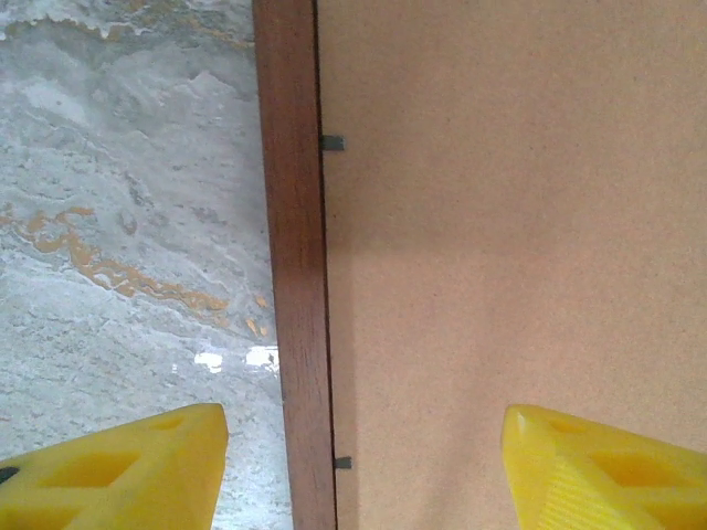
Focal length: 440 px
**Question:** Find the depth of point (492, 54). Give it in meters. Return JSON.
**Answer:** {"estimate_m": 0.130}

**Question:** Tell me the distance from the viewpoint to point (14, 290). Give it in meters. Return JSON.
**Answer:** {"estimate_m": 0.134}

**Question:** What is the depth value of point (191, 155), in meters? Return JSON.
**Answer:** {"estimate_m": 0.130}

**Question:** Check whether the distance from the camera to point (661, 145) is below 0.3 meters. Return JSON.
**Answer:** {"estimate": true}

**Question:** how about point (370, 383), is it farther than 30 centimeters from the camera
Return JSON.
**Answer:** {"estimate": false}

